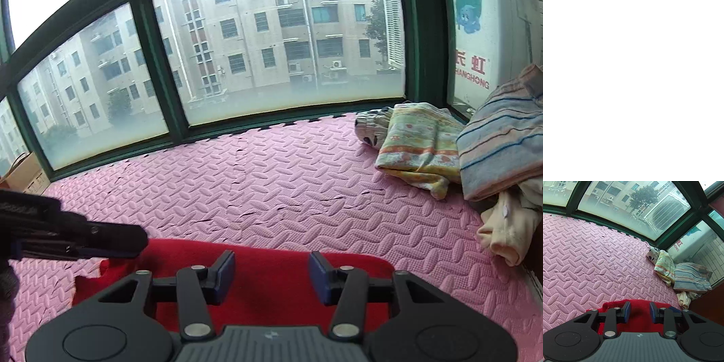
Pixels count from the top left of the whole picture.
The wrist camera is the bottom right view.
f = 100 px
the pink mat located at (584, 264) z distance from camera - 0.264 meters
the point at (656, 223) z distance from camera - 0.611 meters
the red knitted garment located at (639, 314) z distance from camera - 0.176 meters
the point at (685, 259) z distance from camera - 0.936 meters
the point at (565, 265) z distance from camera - 0.222 meters
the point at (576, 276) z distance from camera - 0.231 meters
